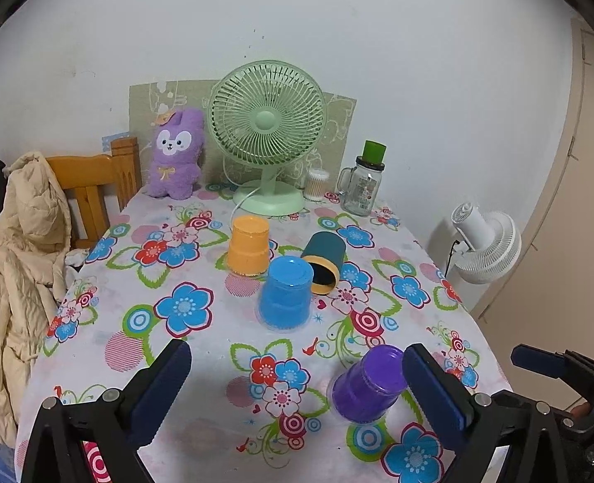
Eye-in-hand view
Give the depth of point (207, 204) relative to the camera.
About 56.6 cm
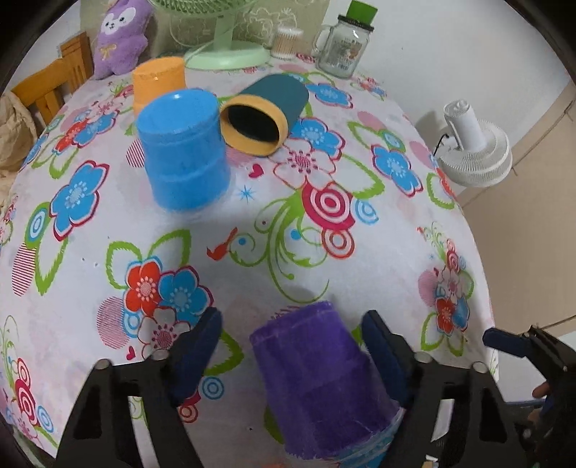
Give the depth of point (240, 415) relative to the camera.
About 11.5 cm
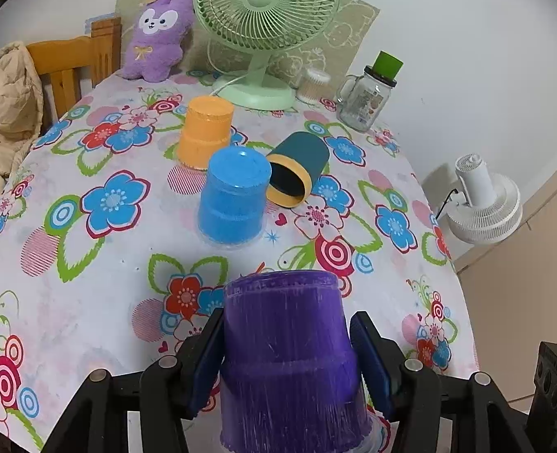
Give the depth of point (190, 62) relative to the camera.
About 49.1 cm
